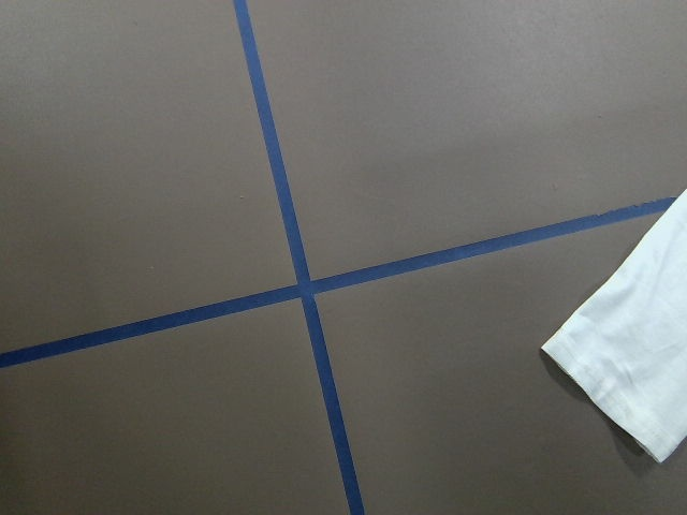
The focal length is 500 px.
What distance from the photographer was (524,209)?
0.384 metres

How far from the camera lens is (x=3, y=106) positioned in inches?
14.64

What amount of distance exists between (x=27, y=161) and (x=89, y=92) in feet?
0.225

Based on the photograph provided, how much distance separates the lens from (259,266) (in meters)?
0.368

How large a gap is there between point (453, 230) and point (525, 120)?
0.106m

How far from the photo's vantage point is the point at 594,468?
0.363 meters

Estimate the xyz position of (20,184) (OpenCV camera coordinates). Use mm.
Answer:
(-238, -56, 366)

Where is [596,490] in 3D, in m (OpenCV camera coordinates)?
(0.183, 0.168, 0.361)

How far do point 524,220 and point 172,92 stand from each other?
11.25 inches

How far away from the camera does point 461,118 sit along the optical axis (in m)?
0.390

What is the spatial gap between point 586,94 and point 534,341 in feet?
0.660

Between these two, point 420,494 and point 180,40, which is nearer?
point 420,494

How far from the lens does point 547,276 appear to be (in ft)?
1.242

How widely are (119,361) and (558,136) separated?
371 millimetres

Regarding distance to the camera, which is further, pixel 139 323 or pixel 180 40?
pixel 180 40

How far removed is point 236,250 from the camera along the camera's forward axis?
0.369 meters

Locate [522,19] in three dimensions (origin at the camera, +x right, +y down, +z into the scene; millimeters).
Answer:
(144, -194, 402)

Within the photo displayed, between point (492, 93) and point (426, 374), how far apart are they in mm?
224

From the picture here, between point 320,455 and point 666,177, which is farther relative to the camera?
point 666,177

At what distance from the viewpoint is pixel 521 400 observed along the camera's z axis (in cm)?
36.6

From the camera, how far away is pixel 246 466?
35.1cm
